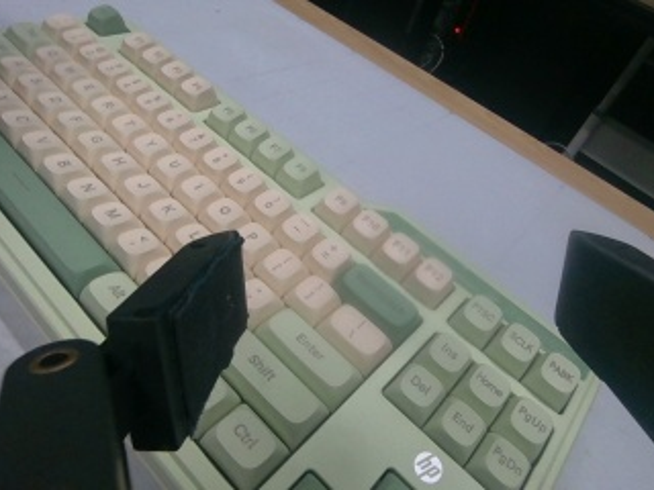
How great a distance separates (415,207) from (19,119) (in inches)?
8.46

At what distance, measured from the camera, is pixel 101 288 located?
16.2 cm

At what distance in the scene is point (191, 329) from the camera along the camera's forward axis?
2.87 inches

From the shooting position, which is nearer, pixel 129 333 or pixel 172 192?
pixel 129 333

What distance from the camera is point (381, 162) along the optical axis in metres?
0.313

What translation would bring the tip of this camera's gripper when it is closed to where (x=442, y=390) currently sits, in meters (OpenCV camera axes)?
(0.025, 0.050, 0.050)

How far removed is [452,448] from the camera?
0.149m

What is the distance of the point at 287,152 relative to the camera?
0.746 feet

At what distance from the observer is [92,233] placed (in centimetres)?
18.4

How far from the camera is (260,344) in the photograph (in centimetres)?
16.0

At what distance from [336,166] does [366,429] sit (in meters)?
0.188

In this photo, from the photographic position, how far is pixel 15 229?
0.184 meters

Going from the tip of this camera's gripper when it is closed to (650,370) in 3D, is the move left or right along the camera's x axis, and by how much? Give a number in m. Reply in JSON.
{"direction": "right", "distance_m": 0.036}

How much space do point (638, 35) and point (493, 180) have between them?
1.357 metres

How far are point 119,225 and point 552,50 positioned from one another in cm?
165.3

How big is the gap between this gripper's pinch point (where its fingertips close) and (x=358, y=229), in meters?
0.094

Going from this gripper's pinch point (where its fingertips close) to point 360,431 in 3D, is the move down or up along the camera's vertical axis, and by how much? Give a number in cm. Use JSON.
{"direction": "down", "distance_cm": 6.1}

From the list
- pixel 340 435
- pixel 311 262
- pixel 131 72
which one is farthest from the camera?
pixel 131 72

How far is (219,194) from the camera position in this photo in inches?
8.14

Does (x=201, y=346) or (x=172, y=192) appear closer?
(x=201, y=346)

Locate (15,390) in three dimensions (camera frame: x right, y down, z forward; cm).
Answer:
(-3.9, 1.8, 5.9)

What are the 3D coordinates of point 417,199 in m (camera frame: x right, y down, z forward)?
(0.062, -0.031, 0.294)

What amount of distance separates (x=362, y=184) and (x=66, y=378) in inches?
9.63

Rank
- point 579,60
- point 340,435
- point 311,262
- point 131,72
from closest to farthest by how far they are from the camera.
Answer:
point 340,435, point 311,262, point 131,72, point 579,60

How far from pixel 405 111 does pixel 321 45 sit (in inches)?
4.66

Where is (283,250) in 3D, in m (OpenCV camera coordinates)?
(-0.018, 0.002, 0.190)

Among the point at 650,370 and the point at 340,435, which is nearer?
the point at 650,370
